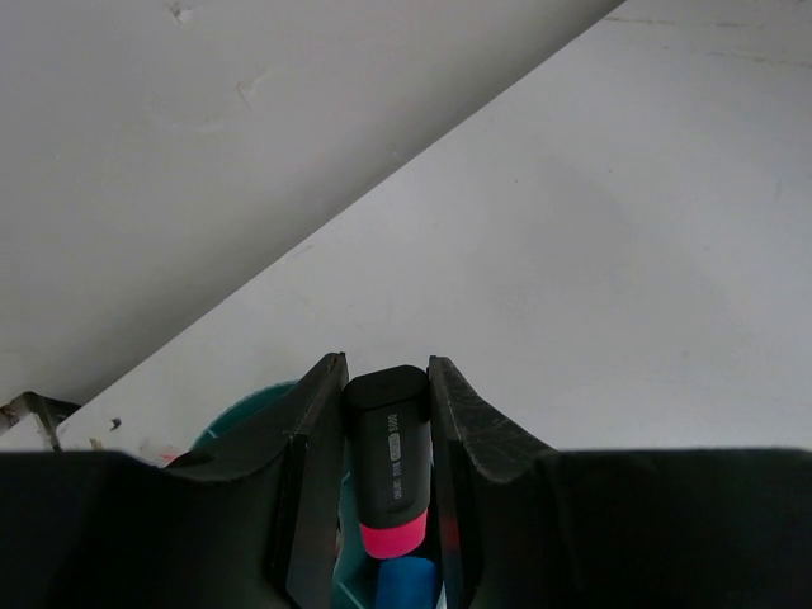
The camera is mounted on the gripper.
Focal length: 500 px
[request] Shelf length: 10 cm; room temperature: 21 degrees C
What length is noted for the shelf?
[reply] The shelf's length is noted as 10 cm.
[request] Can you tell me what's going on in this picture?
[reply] A black gripper is holding a dark object with a pinkish-red end above a teal container, against a pale, scuffed background.
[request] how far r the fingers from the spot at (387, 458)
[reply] 1.1 inches
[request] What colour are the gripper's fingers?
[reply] Black
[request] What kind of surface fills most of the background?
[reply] It is a plain, pale grey-white surface with a few scuffs and marks.
